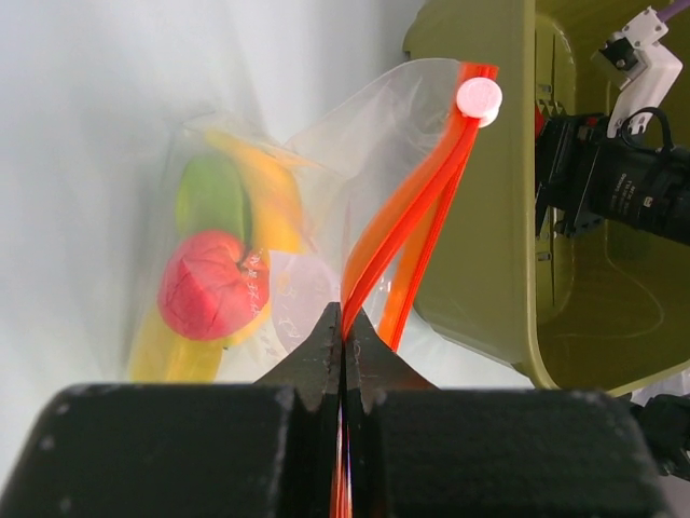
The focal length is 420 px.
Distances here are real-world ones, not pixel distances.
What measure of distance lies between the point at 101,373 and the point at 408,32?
1.166 feet

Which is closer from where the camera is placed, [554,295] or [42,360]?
[42,360]

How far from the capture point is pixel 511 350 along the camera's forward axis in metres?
0.264

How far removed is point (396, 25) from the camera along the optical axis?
38.6 centimetres

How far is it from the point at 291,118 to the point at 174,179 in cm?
10.9

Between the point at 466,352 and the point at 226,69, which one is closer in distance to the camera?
the point at 226,69

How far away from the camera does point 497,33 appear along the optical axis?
25.0 cm

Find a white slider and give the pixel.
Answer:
(479, 97)

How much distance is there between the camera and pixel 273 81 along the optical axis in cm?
34.1

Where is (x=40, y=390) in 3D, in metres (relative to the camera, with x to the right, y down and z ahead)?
(-0.199, 0.088, 0.268)

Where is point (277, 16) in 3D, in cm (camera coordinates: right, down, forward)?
(-5.7, -19.2, 34.0)

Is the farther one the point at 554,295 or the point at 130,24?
the point at 554,295

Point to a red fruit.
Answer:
(210, 283)

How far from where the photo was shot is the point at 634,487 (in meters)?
0.029

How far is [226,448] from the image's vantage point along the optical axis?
0.031 metres

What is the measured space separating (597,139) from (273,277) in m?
0.267

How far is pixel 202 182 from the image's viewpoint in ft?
0.981

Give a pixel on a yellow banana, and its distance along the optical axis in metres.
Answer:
(270,195), 0.294 metres

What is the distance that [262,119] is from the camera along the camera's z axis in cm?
33.8

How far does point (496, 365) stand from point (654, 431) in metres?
0.183
